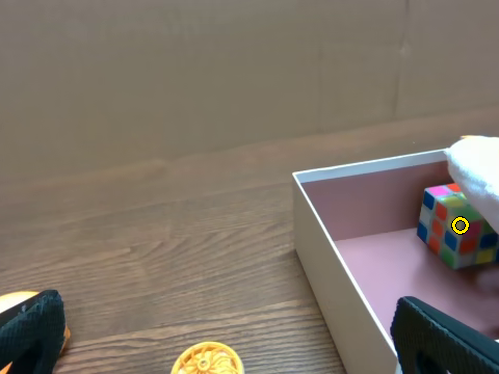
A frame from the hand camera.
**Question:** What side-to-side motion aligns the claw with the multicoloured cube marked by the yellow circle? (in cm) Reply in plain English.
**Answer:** Looks like 19.7cm to the right.

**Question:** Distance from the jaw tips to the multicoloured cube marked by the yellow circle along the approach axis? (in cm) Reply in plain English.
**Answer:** Approximately 17.4cm.

